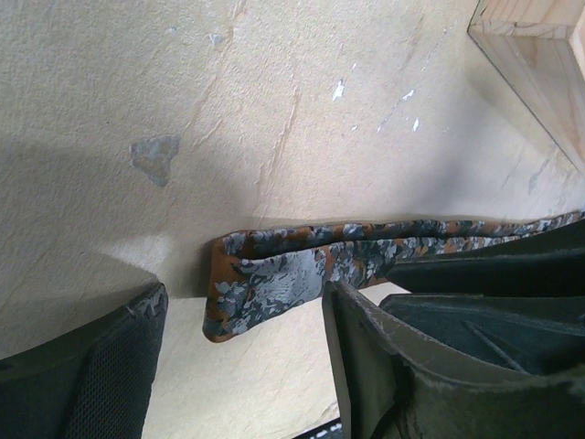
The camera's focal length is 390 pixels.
[request] Lateral offset, tool tip to the fabric near (273,265), in cm?
[reply] 0.8cm to the right
[request] Robot, how far forward along the approach axis is the fabric near (273,265) from your fingertips, in cm?
[reply] approximately 1.5cm
